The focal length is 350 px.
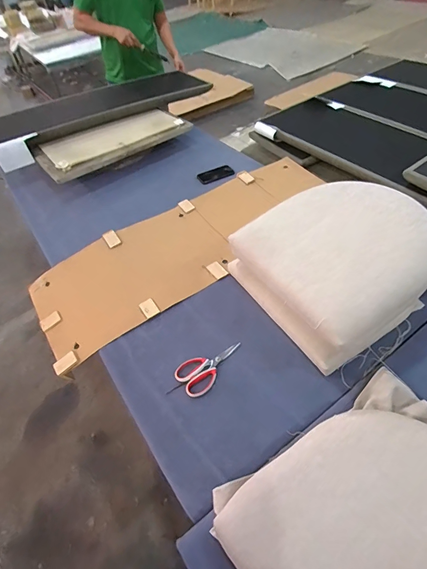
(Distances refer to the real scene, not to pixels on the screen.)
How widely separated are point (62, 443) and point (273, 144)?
1.720 metres

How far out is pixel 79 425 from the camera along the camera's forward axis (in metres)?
1.722

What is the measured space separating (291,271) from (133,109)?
144.2cm

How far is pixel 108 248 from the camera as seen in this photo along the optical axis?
124.4 cm

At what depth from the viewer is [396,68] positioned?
2079mm

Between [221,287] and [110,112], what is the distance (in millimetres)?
1238

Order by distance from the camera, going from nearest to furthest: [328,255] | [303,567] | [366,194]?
[303,567] → [328,255] → [366,194]

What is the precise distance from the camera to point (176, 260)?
136.0cm

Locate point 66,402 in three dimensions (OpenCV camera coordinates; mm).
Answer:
(-736, 593, 1797)

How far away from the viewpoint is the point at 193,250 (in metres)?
1.366

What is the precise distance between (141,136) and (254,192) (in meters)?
0.652

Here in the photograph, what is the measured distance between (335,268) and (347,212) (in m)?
0.197

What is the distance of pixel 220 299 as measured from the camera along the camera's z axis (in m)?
1.087

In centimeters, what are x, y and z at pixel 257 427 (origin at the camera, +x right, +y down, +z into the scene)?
(10.3, 33.2, 82.8)

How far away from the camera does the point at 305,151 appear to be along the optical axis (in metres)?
1.550

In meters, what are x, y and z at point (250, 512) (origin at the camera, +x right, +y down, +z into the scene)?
(0.067, 0.412, 0.651)

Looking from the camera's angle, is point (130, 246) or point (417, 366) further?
point (130, 246)

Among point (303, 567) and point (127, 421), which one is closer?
point (303, 567)

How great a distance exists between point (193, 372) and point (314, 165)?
112.8 centimetres

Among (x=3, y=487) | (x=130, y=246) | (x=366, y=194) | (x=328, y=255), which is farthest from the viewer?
(x=3, y=487)

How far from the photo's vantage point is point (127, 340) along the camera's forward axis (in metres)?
1.018

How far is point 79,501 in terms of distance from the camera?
1.488 m

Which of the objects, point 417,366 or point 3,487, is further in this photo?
point 3,487
